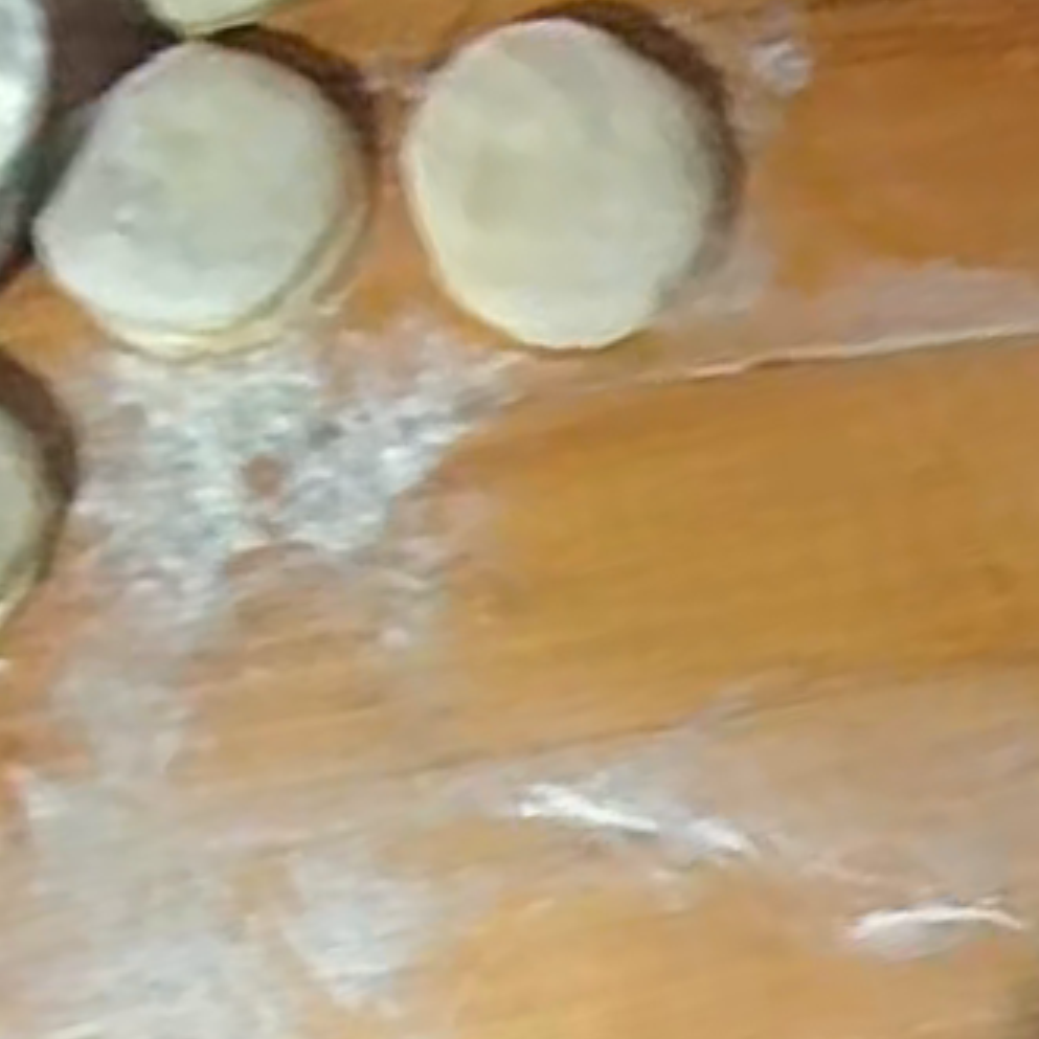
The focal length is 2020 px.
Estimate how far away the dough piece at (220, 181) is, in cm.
62.5
